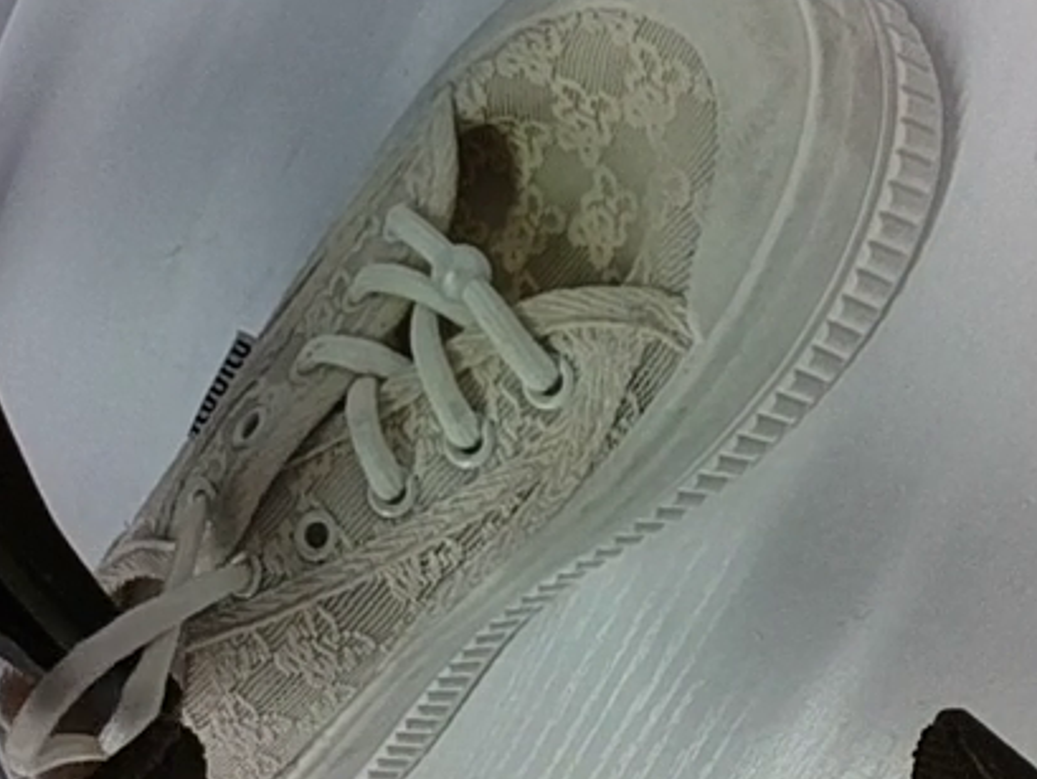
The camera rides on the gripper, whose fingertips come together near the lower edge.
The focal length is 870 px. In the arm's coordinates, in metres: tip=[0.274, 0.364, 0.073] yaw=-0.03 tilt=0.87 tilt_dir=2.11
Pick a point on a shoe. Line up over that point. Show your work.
Shoe: at (640, 224)
Where the gripper would land: (786, 673)
Offset right in the image ≈ -0.005 m
Offset up in the image ≈ 0.075 m
Image right, in the arm's axes = (cos(yaw), sin(yaw)) = (cos(-0.03), sin(-0.03)) = (1.000, -0.030)
Image up, in the arm's axes = (-sin(yaw), cos(yaw)) = (0.030, 1.000)
Move = offset right · image right + offset up · image up = -0.005 · (1.000, -0.030) + 0.075 · (0.030, 1.000) = (-0.003, 0.075) m
Goal = tip + move = (0.274, 0.364) + (-0.003, 0.075) = (0.271, 0.439) m
Distance to move = √((-0.003)² + 0.075²) = 0.075 m
Lined up already (within 0.02 m)? 0.075 ≥ 0.02, so no
